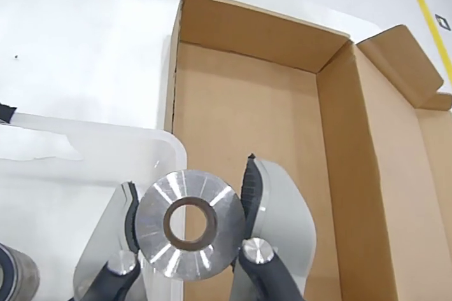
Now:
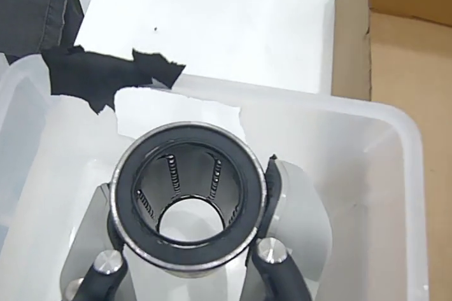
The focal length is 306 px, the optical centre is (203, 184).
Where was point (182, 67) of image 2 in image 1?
[14, 108]
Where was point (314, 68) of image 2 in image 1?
[153, 92]
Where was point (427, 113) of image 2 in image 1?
[237, 125]
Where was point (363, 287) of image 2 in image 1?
hidden
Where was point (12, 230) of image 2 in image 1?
out of view
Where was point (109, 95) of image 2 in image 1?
out of view
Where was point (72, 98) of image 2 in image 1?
out of view
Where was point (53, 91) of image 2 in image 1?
out of view
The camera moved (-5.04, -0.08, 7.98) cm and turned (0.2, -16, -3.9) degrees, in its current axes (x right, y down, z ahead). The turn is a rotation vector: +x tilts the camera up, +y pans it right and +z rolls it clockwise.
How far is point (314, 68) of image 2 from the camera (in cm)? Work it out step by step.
Same point in image 1: (153, 92)
Lens distortion: small
Corrected for the turn = (153, 92) rotated by (-0.2, 16, 3.9) degrees = (245, 93)
Disparity in x = 245 − 314 = -69 px
Pixels from centre = 245 − 203 = 42 px
Depth = (focal length × move right − pixels from centre × move ahead) / disparity = (306 × (-5.04) − 42 × 7.98) / (-69) = (-1542.24 − 335.16) / (-69) = -1877.4 / (-69) = 27.2 cm
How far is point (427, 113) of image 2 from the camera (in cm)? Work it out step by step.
Same point in image 1: (237, 125)
Lens distortion: too large to triangulate
Depth by eye ≈ 25.0 cm
